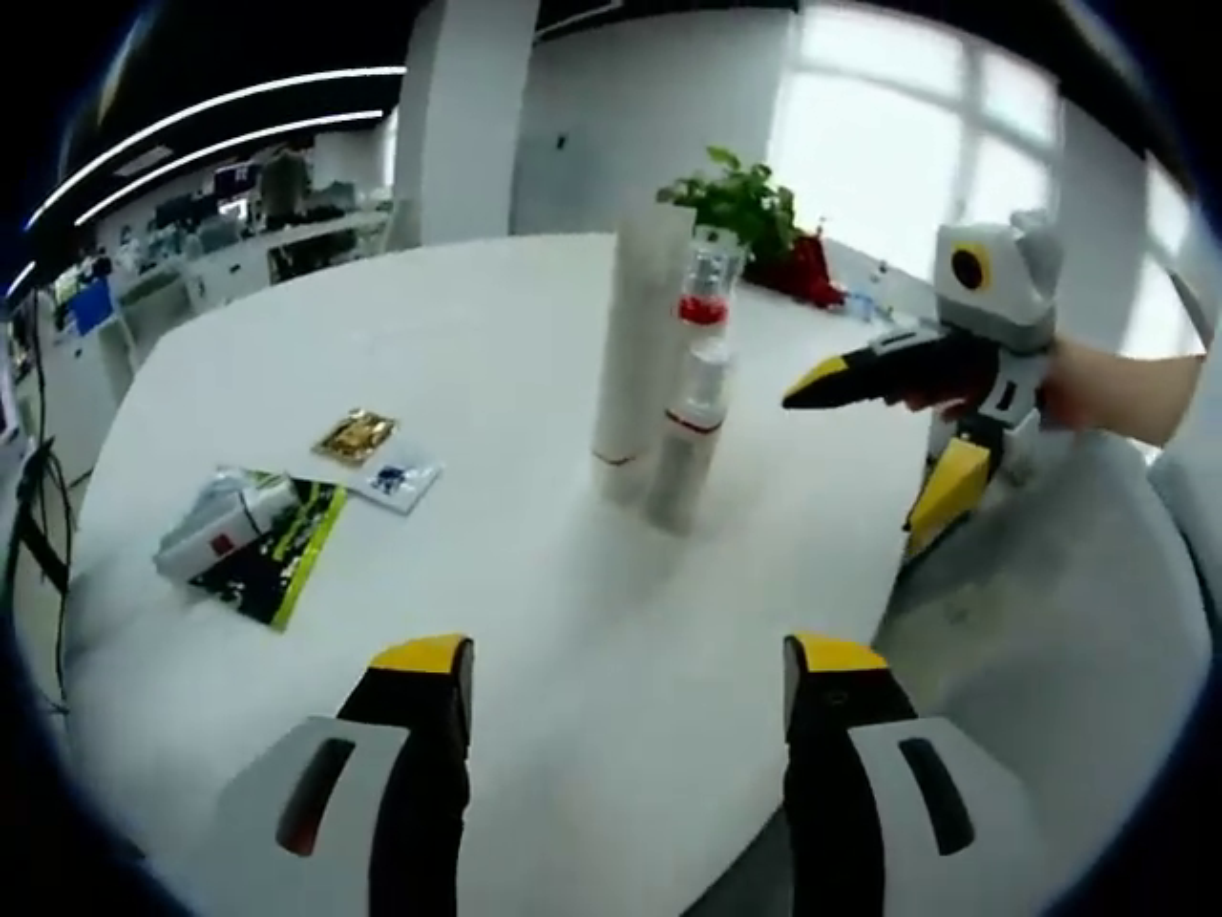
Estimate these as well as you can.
Q: Suppose a haze effect is added that grows stronger toward the top of the picture; which of the bottle near (694, 419) or the green plant looks hazier?
A: The green plant
Q: If a point cloud filter discards everything beyond a cutoff distance, which of the bottle near (694, 419) or the green plant could survive while the other is cut?
A: The bottle
Q: To stretch a string straight from the camera to one object, which needs the shorter string, the green plant or the bottle near (694, 419)?
A: The bottle
